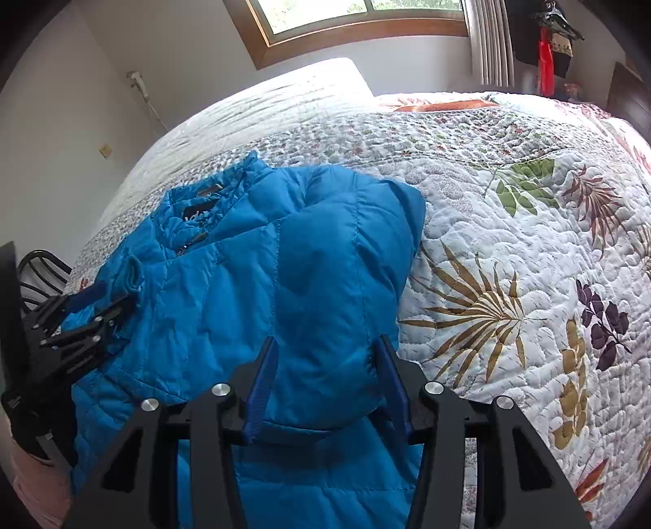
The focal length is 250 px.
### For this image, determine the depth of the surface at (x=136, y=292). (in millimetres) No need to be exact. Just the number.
178

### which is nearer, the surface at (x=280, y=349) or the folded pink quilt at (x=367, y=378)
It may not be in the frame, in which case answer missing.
missing

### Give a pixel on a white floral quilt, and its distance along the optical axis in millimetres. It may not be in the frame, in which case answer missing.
(x=508, y=244), 162 mm

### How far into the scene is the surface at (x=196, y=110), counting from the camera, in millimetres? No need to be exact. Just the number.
1321

